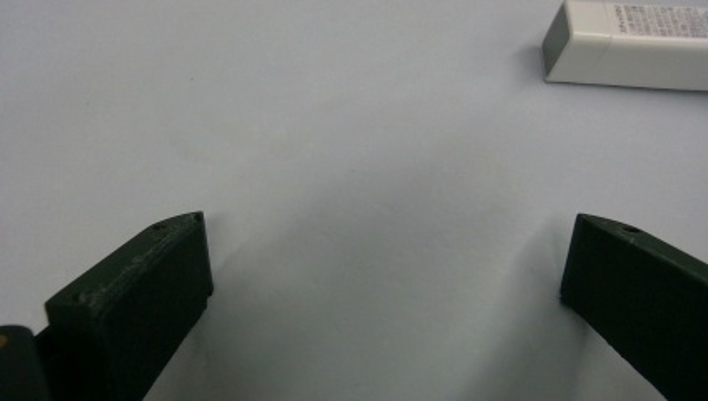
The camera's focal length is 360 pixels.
Prompt: Find the distance between the eraser at 627,44 and the spot at 460,171. [cm] Leave out the unit.
Response: 6.4

Prompt: Depth-wise, the spot at 491,206 or the spot at 683,261: which comes first?
Response: spot at 683,261

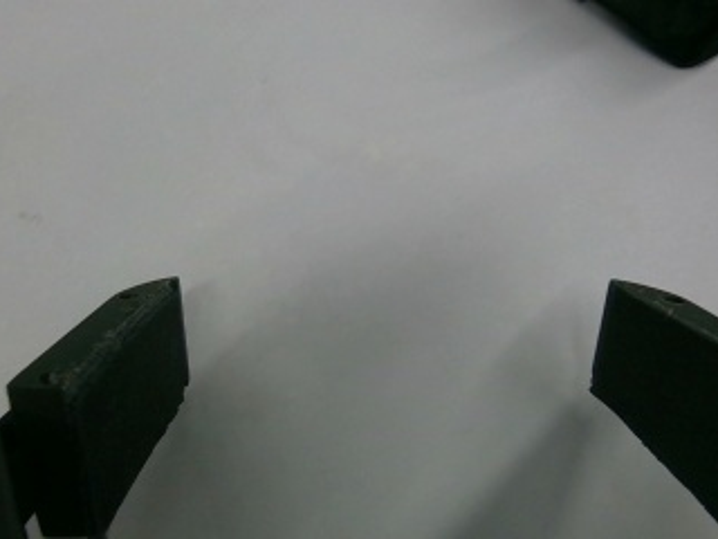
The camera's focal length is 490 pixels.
Prompt: Find the distance between the black case at 692,28 and the spot at 254,236. [cm] Leave out the unit.
Response: 14.3

Prompt: Depth-wise, the black case at 692,28 or the spot at 642,474: which comes first?
Response: spot at 642,474

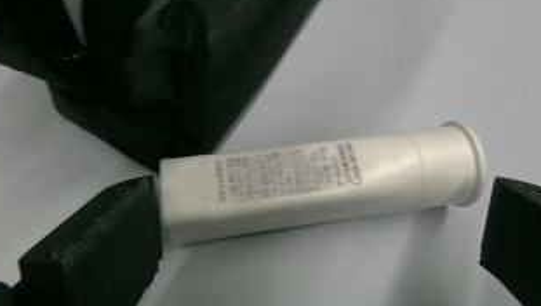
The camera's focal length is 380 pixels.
Prompt: Find the distance between the white tube at 315,185 and the spot at 465,235. [cm] Leave out the unit.
Response: 5.7

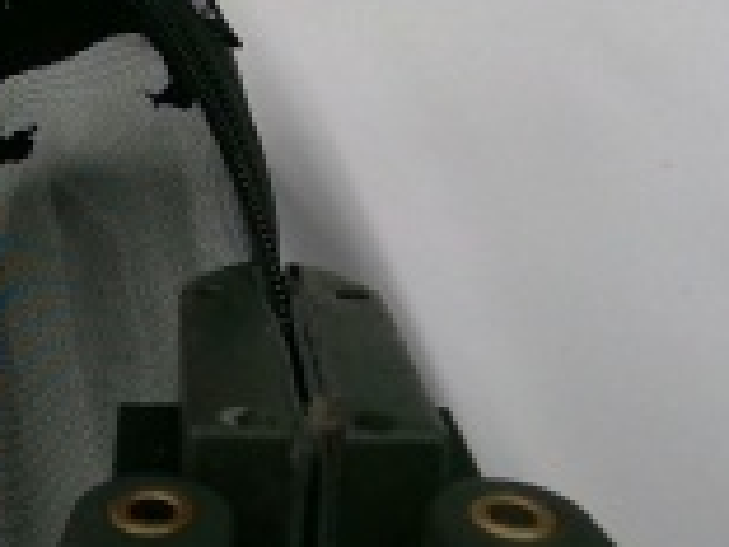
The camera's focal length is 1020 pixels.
Prompt: Find the distance between the spot at 348,371 and the spot at 343,399. [cm] Leave out the unit.
Response: 0.5

